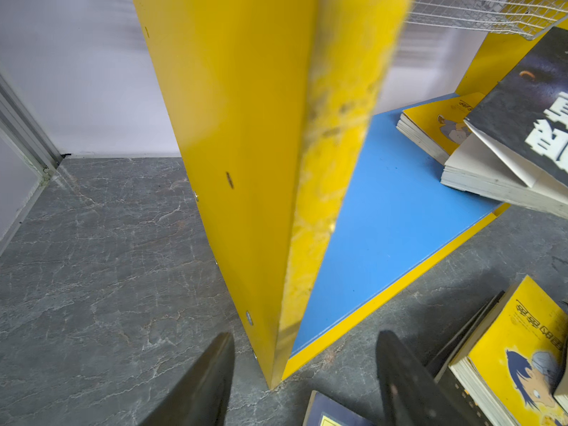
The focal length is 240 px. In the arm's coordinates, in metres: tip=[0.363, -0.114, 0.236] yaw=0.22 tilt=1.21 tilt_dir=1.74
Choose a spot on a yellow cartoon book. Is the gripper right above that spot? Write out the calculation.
Yellow cartoon book: at (506, 362)
Going straight down, the gripper lands at: (274, 409)
Offset right in the image ≈ 0.238 m
Offset up in the image ≈ 0.029 m
Image right, in the arm's axes = (cos(yaw), sin(yaw)) = (cos(0.22), sin(0.22)) = (0.976, 0.218)
Image up, in the arm's axes = (-sin(yaw), cos(yaw)) = (-0.218, 0.976)
Move = offset right * image right + offset up * image up = 0.238 * (0.976, 0.218) + 0.029 * (-0.218, 0.976) = (0.226, 0.080) m
Goal = tip + move = (0.363, -0.114) + (0.226, 0.080) = (0.589, -0.034) m
Length of the move = sqrt(0.226^2 + 0.080^2) = 0.240 m
Lined up (within 0.02 m)? 0.240 >= 0.02, so no
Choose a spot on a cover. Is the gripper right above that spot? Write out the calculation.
Cover: at (561, 110)
Going straight down, the gripper lands at: (274, 409)
Offset right in the image ≈ 0.248 m
Offset up in the image ≈ 0.186 m
Image right, in the arm's axes = (cos(yaw), sin(yaw)) = (cos(0.22), sin(0.22)) = (0.976, 0.218)
Image up, in the arm's axes = (-sin(yaw), cos(yaw)) = (-0.218, 0.976)
Move = offset right * image right + offset up * image up = 0.248 * (0.976, 0.218) + 0.186 * (-0.218, 0.976) = (0.201, 0.236) m
Goal = tip + move = (0.363, -0.114) + (0.201, 0.236) = (0.564, 0.122) m
Length of the move = sqrt(0.201^2 + 0.236^2) = 0.310 m
Lined up (within 0.02 m)? 0.310 >= 0.02, so no
